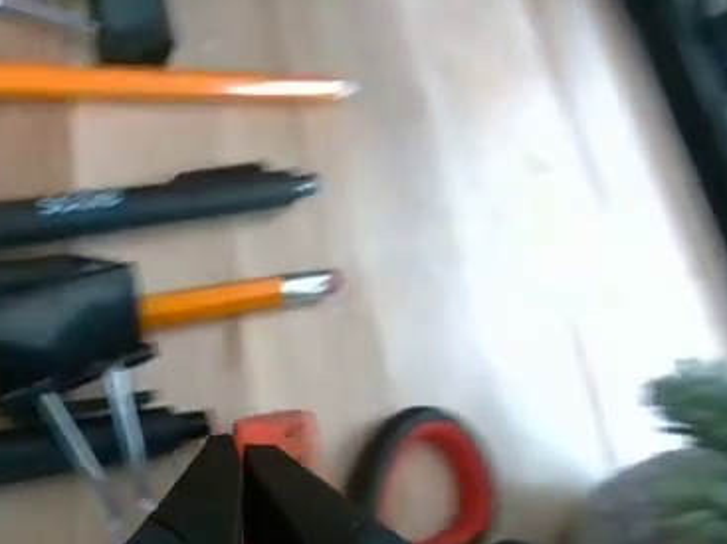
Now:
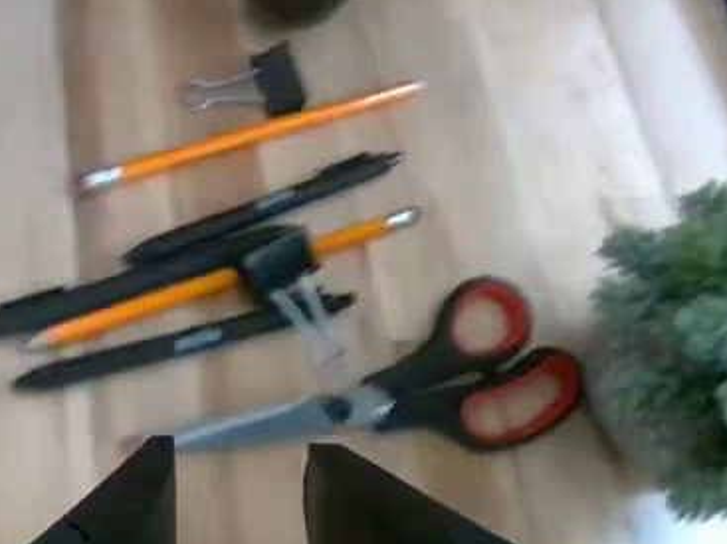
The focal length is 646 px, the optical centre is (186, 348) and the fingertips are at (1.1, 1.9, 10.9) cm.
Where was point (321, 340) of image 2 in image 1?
[127, 507]
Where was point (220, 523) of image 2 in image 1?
out of view
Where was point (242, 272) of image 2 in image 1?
out of view
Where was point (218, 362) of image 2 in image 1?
out of view
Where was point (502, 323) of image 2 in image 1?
[451, 492]
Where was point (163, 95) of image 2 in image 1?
out of view
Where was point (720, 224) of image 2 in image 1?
out of view
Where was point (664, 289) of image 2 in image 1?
out of view
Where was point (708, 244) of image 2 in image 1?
out of view
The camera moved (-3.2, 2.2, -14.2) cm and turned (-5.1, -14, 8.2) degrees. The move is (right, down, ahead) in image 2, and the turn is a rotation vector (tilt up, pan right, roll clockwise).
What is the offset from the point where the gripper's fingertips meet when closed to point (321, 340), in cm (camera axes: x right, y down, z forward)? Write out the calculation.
Same point in image 1: (127, 507)
Lens distortion: small
With the camera's turn undone = (127, 507) rotated by (5.1, 14, -8.2) degrees = (304, 444)
Parallax in y = 444 - 340 = 104 px
Pixels from centre = 444 - 348 = 96 px
Depth = (focal length * move down - pixels from centre * move ahead) / parallax = (646 * 2.2 - 96 * (-14.2)) / 104 = (1421.2 - (-1363.2)) / 104 = 2784.4 / 104 = 26.8 cm
Right of the camera = (x - centre x) * depth / focal length = (321 - 186) * 26.8 / 646 = 5.6 cm
Down from the camera = (y - centre y) * depth / focal length = (340 - 348) * 26.8 / 646 = -0.3 cm
Offset = (right, down, depth) - fingertips = (5.6, -0.3, 26.8) - (1.1, 1.9, 10.9) = (4.5, -2.2, 15.9) cm
Between the fingers? no
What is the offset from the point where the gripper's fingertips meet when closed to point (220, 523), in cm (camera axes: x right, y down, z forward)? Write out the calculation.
Same point in image 1: out of view, so can't triangulate
Depth ~ 24.0 cm
Right of the camera = (x - centre x) * depth / focal length = (220 - 186) * 24.0 / 646 = 1.3 cm
Down from the camera = (y - centre y) * depth / focal length = (523 - 348) * 24.0 / 646 = 6.5 cm
Offset = (right, down, depth) - fingertips = (1.3, 6.5, 24.0) - (1.1, 1.9, 10.9) = (0.2, 4.6, 13.1) cm
Between the fingers? no
